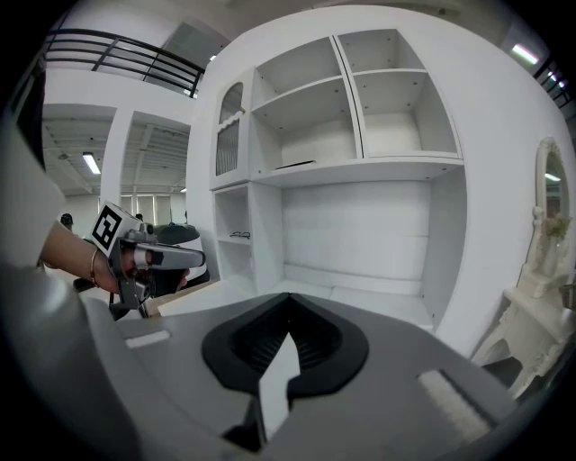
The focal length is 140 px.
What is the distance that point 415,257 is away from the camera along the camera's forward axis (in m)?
0.46

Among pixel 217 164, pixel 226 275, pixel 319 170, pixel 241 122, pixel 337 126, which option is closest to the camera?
pixel 319 170

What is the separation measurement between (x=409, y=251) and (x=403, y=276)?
0.12 metres

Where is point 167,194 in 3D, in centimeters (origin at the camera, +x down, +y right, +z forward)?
(-136.3, -533.5, 461.8)

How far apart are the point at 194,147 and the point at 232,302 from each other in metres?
1.70

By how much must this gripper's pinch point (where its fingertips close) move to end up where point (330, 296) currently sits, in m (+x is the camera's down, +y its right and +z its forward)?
(0.252, 0.179, 0.432)

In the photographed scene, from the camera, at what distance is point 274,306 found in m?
0.09

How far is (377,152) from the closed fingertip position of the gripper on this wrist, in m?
0.39

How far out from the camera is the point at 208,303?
48.4 cm

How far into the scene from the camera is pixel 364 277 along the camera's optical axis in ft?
1.82

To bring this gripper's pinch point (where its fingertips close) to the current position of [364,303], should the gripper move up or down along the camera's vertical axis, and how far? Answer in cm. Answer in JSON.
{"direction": "down", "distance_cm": 25.6}

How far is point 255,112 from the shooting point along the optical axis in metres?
0.49

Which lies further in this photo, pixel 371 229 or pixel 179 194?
pixel 179 194

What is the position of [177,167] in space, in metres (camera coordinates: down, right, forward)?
(-1.628, -3.152, 2.961)

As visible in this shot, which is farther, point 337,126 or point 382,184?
point 337,126

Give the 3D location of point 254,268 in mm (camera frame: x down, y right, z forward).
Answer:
(181, -157, 556)

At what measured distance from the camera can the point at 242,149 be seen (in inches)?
19.65

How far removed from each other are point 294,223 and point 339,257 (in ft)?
0.94

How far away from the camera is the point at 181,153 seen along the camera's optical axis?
89.07 inches

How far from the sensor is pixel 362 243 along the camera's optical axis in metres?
0.57

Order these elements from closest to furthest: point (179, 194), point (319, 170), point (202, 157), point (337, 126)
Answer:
point (319, 170), point (337, 126), point (202, 157), point (179, 194)

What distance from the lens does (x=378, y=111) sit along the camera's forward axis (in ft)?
1.39

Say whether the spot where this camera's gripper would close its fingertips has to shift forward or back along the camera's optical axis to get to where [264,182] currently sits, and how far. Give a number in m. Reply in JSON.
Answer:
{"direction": "forward", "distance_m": 0.440}

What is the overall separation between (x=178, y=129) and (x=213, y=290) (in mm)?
2154

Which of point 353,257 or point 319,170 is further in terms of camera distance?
point 353,257

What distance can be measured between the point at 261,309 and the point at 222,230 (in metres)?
0.71

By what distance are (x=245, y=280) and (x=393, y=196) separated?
837mm
